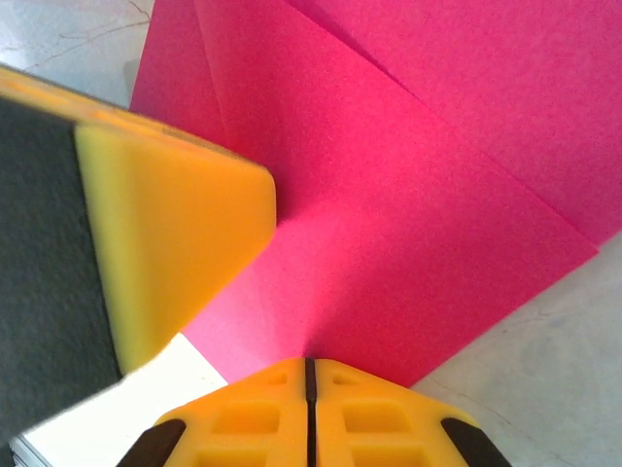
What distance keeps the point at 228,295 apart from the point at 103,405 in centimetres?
11.3

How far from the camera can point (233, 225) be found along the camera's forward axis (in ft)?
0.217

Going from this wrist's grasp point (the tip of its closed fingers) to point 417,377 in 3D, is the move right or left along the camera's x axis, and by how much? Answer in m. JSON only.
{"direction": "right", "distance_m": 0.021}

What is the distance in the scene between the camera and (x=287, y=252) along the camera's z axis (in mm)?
85

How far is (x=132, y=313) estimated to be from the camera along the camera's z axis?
52 mm

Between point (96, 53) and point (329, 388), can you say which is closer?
point (329, 388)

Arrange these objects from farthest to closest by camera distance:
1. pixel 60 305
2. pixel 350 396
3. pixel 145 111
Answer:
pixel 145 111 > pixel 350 396 > pixel 60 305

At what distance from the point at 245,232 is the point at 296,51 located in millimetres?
34

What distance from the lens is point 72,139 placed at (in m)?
0.042

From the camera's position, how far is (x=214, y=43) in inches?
3.05

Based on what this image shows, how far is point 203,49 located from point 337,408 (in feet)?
0.247

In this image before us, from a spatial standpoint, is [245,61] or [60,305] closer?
[60,305]

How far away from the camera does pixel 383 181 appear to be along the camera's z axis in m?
0.068

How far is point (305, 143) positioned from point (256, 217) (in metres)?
0.017

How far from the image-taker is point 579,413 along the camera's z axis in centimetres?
6.4

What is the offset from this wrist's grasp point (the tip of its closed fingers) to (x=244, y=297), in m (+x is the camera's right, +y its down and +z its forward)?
(-0.017, -0.019, 0.004)

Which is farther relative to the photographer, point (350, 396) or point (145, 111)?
point (145, 111)

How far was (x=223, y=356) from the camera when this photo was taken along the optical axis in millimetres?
109

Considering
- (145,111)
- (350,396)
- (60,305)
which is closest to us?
(60,305)

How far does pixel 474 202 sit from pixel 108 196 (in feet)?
0.175

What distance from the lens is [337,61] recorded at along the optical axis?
6.6 centimetres

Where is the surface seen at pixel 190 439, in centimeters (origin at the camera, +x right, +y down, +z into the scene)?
(-1.8, 3.1, 5.8)

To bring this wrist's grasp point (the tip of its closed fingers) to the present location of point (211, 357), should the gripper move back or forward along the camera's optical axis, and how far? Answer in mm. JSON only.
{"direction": "forward", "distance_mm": 20}

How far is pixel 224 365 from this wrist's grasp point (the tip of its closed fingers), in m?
0.031

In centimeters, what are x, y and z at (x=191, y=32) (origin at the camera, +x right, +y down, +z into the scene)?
(-2.4, -4.2, 8.0)

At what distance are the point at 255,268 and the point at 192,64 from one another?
47 millimetres

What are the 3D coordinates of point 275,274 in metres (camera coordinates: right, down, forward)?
(-0.007, 0.009, 0.089)
